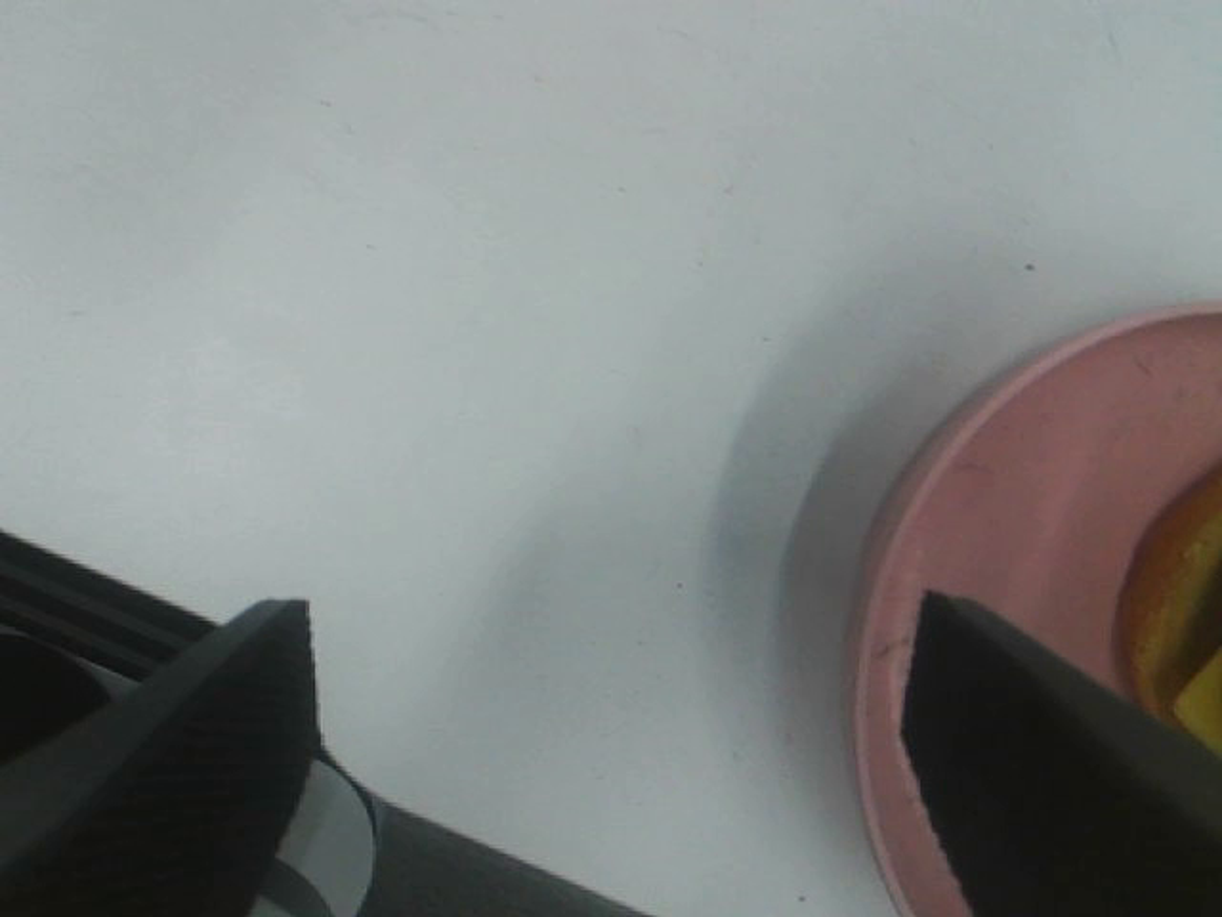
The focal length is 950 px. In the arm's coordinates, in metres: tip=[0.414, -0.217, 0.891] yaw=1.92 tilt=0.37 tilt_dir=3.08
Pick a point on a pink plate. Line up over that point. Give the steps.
Pink plate: at (993, 554)
Where the gripper would land: (521, 525)
Gap right in the picture ≈ 0.133 m
Gap up in the picture ≈ -0.010 m
Picture right, in the arm's axes = (cos(yaw), sin(yaw)) = (cos(1.92), sin(1.92)) = (-0.342, 0.940)
Picture up, in the arm's axes = (-sin(yaw), cos(yaw)) = (-0.940, -0.342)
Move = gap right * picture right + gap up * picture up = 0.133 * (-0.342, 0.940) + (-0.010) * (-0.940, -0.342) = (-0.036, 0.128) m
Target = tip + move = (0.414, -0.217) + (-0.036, 0.128) = (0.378, -0.089) m
Distance to move = sqrt((-0.036)^2 + 0.128^2) = 0.133 m
Lined up before moving (within 0.02 m)? 0.133 >= 0.02, so no
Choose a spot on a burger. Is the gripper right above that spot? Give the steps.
Burger: at (1188, 602)
Where the gripper would land: (521, 525)
Gap right in the picture ≈ 0.167 m
Gap up in the picture ≈ -0.017 m
Picture right, in the arm's axes = (cos(yaw), sin(yaw)) = (cos(1.92), sin(1.92)) = (-0.342, 0.940)
Picture up, in the arm's axes = (-sin(yaw), cos(yaw)) = (-0.940, -0.342)
Move = gap right * picture right + gap up * picture up = 0.167 * (-0.342, 0.940) + (-0.017) * (-0.940, -0.342) = (-0.041, 0.163) m
Target = tip + move = (0.414, -0.217) + (-0.041, 0.163) = (0.373, -0.054) m
Distance to move = sqrt((-0.041)^2 + 0.163^2) = 0.168 m
Lined up (within 0.02 m)? 0.168 >= 0.02, so no
